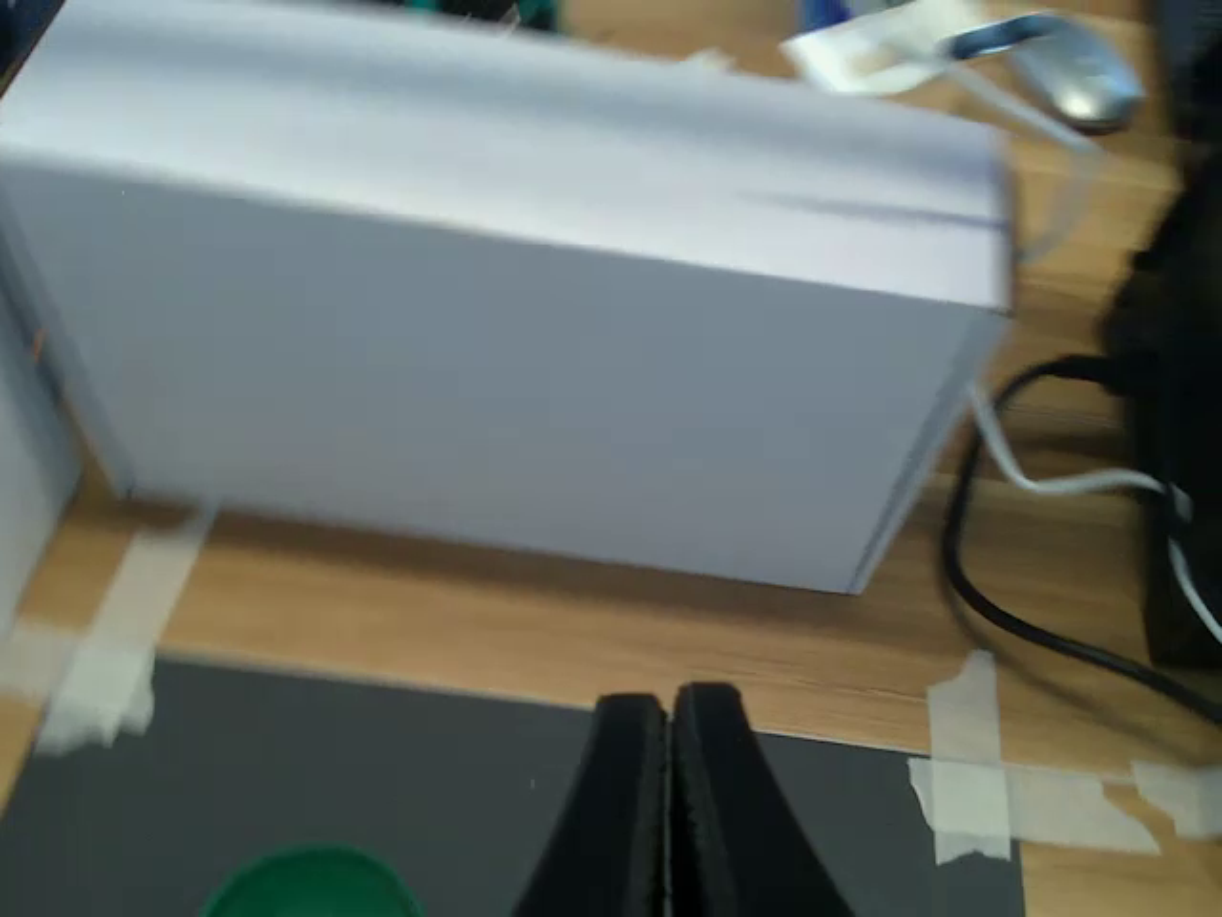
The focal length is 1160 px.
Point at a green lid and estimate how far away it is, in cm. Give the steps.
Pixel: (308, 885)
Endpoints: (228, 881), (403, 881)
Apparent span = 403 − 228 = 175 px
Actual span ≈ 6.3 cm
Depth = focal length × actual span ÷ apparent span = 1160 × 6.3 ÷ 175 = 41.8 cm
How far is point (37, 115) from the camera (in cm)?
36.2
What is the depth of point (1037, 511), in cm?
54.0
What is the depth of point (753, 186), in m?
0.374
